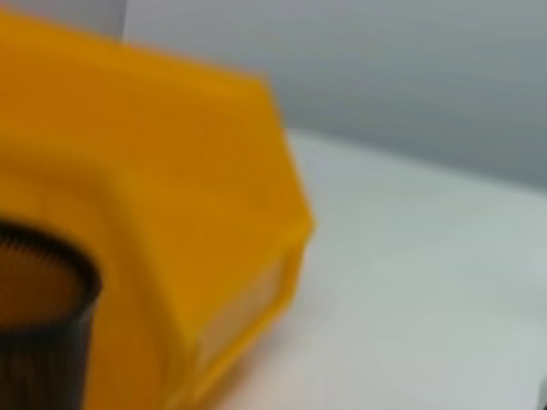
The spot at pixel (264,278) lies at roughly fifty centimetres from the camera.
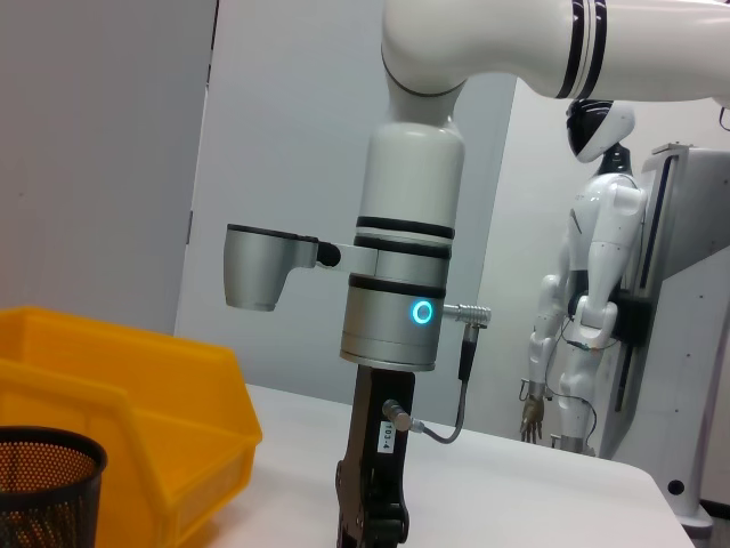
The spot at pixel (210,125) lies at roughly eighty-eight centimetres from the camera.
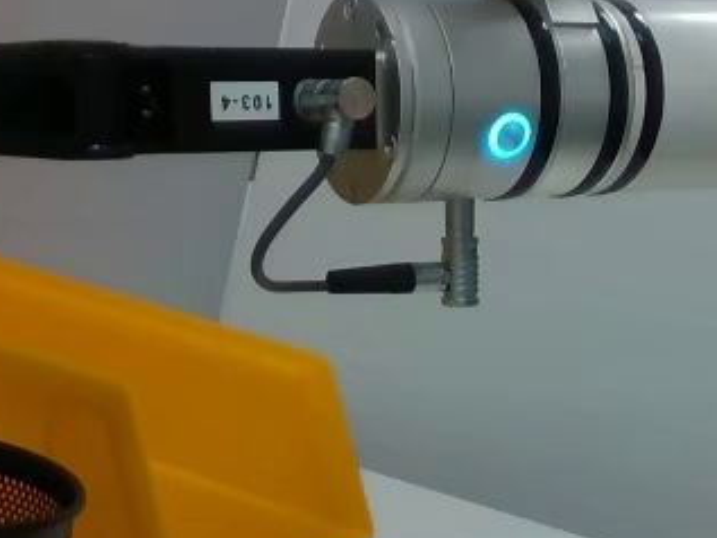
The spot at pixel (143,3) lies at roughly seventy-four centimetres from the camera.
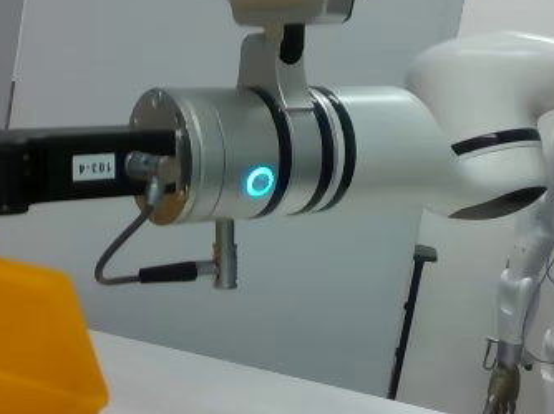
The spot at pixel (155,338) lies at roughly ninety-four centimetres from the camera.
